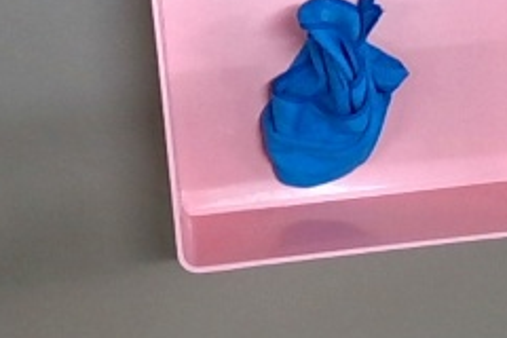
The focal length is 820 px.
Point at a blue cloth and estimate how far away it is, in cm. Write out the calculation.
Position in the image: (330, 108)
Endpoints: (295, 60), (392, 97)
Span in pixels = sqrt((392 - 295)^2 + (97 - 60)^2) = 104 px
Physical span ≈ 8.1 cm
Depth = focal length * physical span / span in pixels = 820 * 8.1 / 104 = 63.9 cm
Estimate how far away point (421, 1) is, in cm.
63.6
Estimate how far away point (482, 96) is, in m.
0.65
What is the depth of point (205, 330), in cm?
67.4
